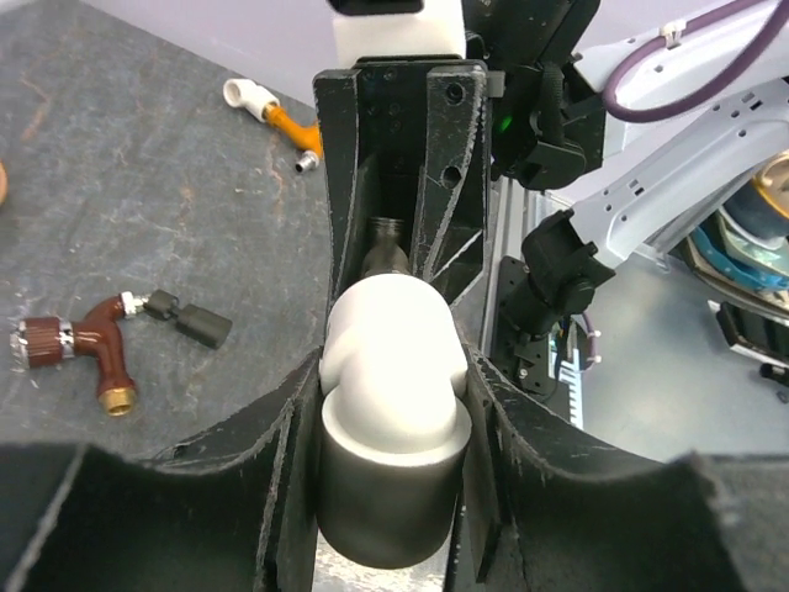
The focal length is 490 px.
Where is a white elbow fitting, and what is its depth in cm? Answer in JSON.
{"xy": [392, 364], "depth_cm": 10.7}
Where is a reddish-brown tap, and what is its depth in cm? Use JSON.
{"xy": [42, 339], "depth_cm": 35.3}
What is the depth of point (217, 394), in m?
0.411
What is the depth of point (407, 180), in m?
0.215
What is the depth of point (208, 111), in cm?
63.3
